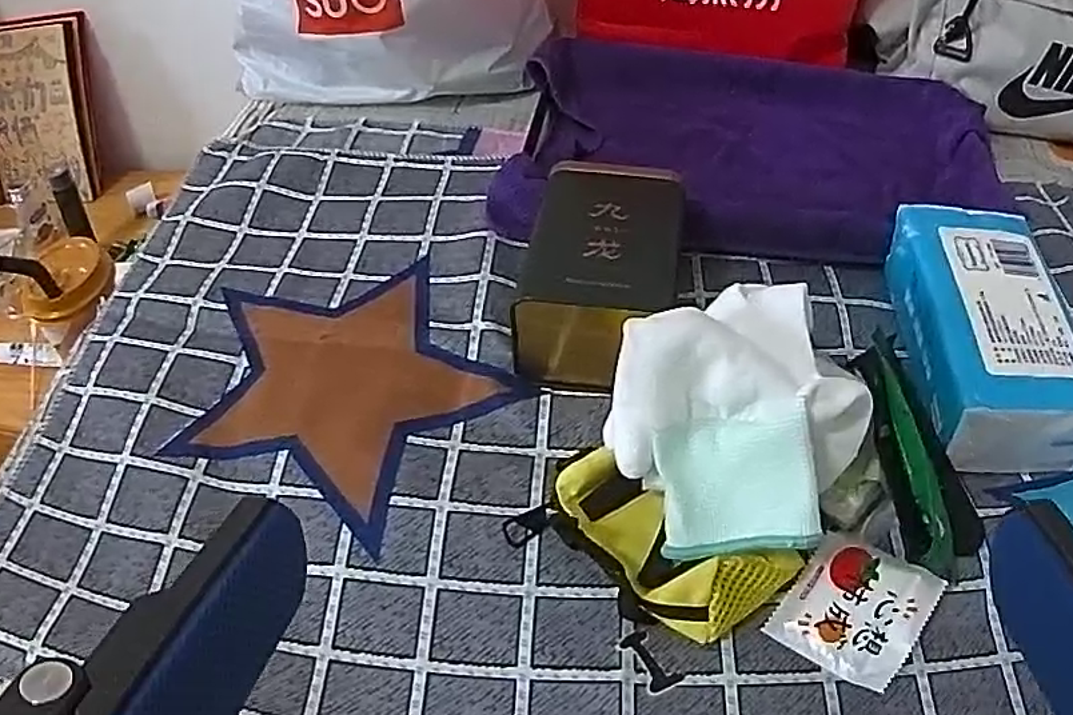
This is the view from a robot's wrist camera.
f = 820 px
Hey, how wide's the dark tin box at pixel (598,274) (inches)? ~3.1 in
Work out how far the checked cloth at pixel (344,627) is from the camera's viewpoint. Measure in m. ~0.310 m
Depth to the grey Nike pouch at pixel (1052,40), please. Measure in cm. ~61.6 cm
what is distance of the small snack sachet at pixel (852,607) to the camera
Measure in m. ~0.331 m
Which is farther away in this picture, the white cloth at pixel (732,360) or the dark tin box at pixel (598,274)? the dark tin box
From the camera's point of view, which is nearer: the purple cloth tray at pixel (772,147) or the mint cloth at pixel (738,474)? the mint cloth
